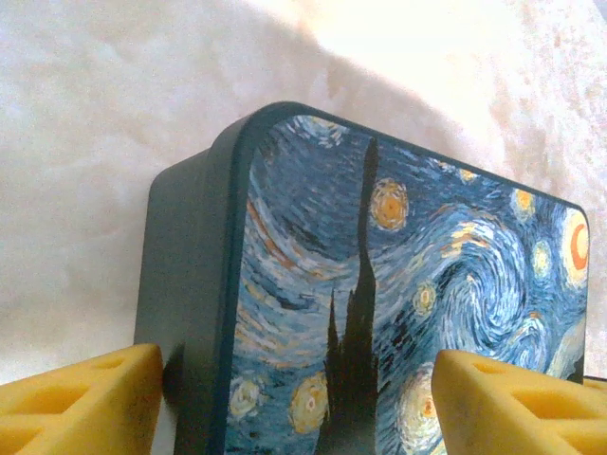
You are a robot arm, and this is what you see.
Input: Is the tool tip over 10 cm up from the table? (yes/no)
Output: No
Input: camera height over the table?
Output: About 13.5 cm
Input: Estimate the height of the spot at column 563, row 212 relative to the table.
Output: About 7.6 cm
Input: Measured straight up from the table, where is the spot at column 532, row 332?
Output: About 7.5 cm
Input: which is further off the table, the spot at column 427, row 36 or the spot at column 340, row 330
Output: The spot at column 340, row 330
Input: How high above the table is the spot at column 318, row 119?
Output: About 7.5 cm
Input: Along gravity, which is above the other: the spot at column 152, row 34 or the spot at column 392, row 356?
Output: The spot at column 392, row 356
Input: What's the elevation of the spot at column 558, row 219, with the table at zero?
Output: About 7.6 cm
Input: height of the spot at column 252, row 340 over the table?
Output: About 7.5 cm
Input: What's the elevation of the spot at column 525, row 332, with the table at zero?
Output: About 7.5 cm
